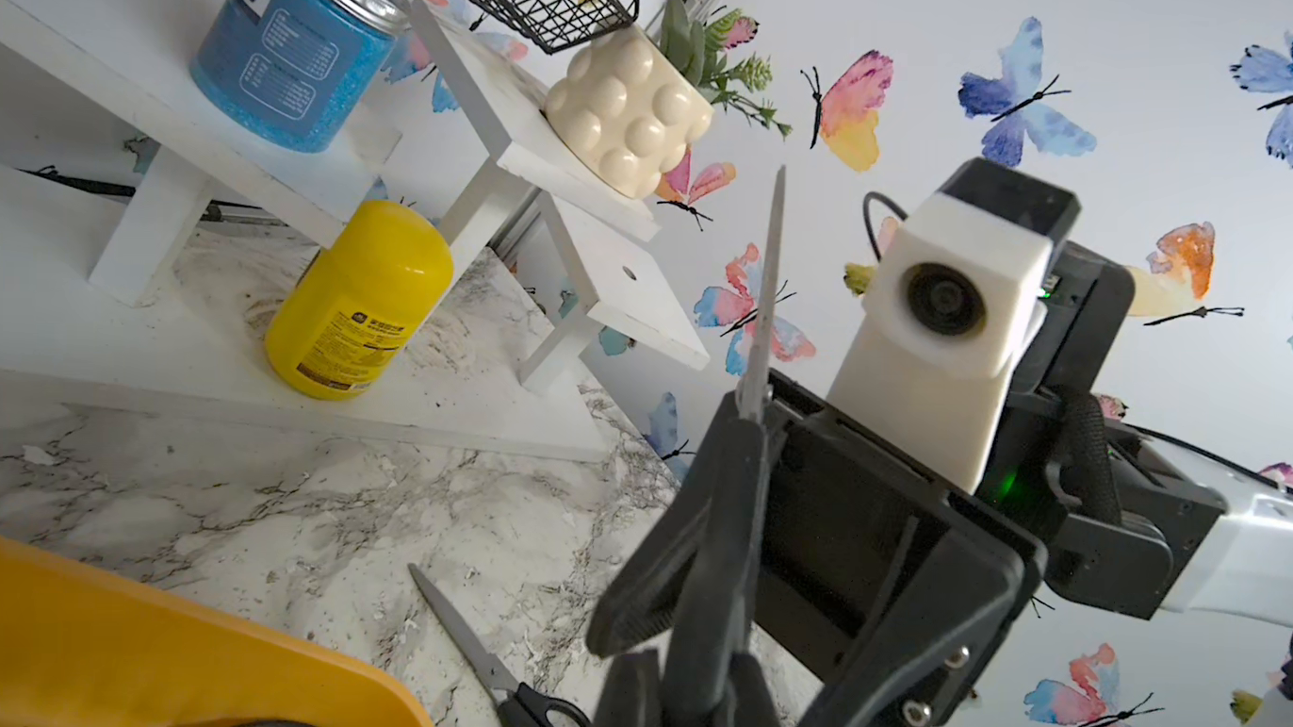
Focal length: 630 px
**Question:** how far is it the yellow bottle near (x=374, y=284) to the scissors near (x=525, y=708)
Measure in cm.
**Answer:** 25.8 centimetres

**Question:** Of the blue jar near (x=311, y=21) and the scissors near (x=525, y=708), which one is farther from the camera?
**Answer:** the scissors

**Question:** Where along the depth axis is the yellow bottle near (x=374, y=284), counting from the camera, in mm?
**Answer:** 380 millimetres

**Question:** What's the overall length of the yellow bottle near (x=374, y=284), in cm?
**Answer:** 13.0 centimetres

